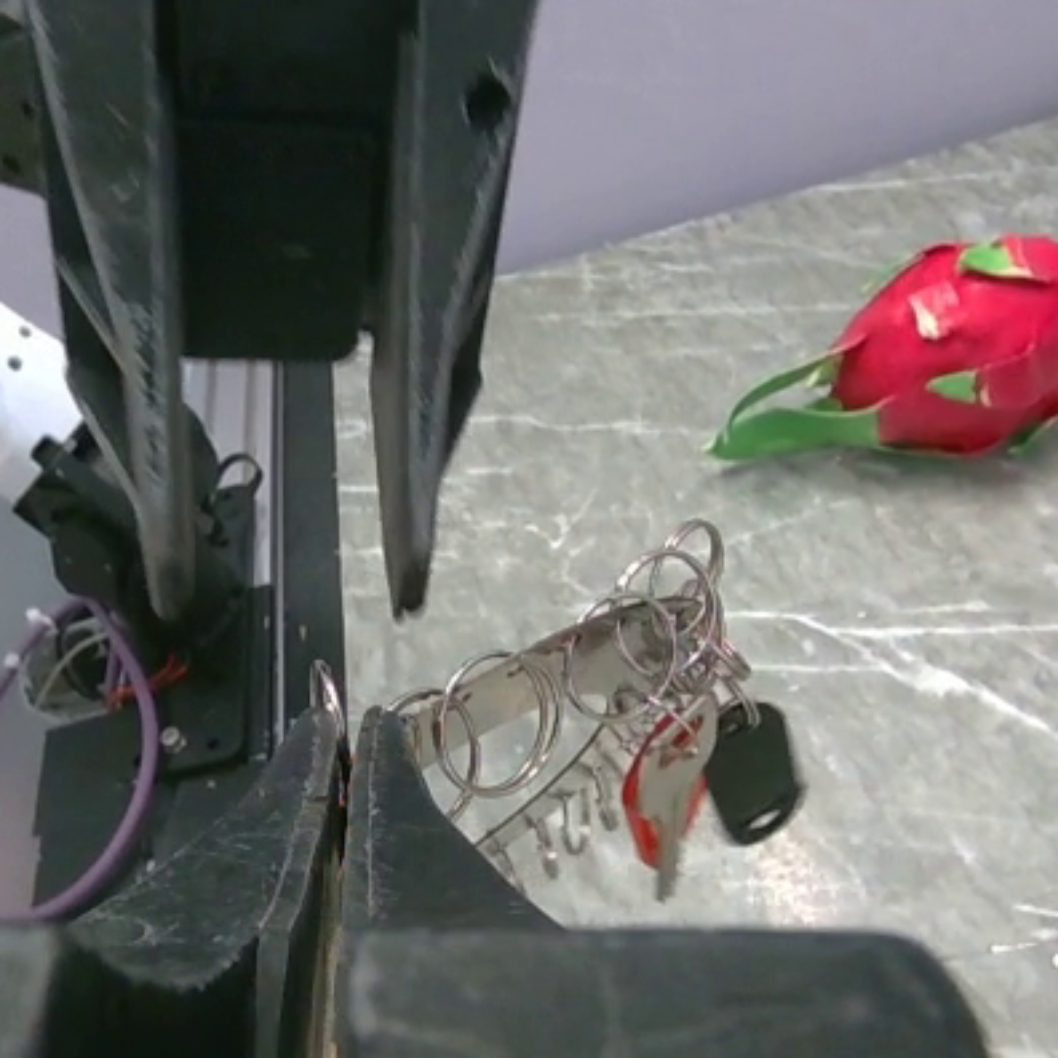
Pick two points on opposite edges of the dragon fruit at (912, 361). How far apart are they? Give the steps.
Physical span ≈ 8.7 cm
Opposite edges: (911, 261), (913, 451)
Apparent span = √((913 − 911)² + (451 − 261)²) = 190 px
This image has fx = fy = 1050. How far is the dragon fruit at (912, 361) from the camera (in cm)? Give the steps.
Distance from the camera = focal length × physical span / apparent span = 1050 × 8.7 / 190 = 48.1 cm
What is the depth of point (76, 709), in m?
0.565
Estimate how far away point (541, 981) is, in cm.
3.3
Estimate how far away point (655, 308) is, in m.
0.654
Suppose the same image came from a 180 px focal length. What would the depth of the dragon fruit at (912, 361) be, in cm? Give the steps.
Distance from the camera = focal length × physical span / apparent span = 180 × 8.7 / 190 = 8.2 cm
